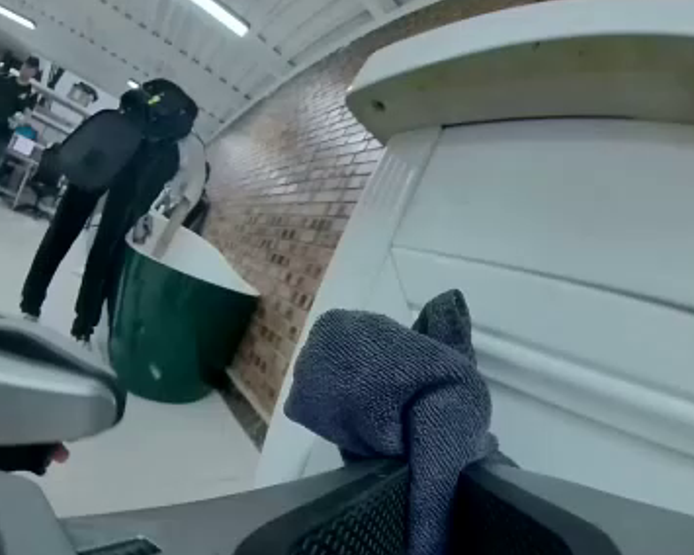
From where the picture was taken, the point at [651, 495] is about 6 cm away.
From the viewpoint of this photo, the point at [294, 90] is 292 cm away.
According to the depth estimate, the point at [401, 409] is 10 cm from the camera.
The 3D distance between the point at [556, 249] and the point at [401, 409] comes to 11 cm.
